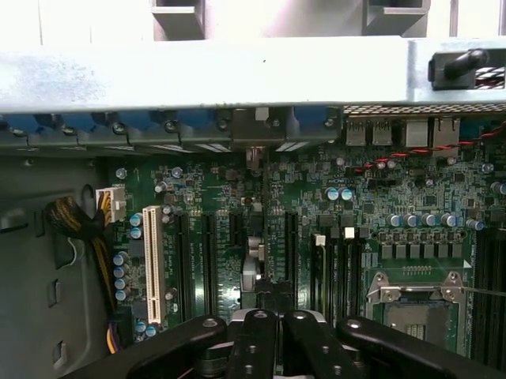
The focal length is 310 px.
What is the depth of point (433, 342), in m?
0.237
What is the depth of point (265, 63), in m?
0.078
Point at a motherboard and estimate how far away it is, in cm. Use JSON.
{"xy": [340, 228], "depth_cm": 22.4}
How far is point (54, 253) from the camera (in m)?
0.181
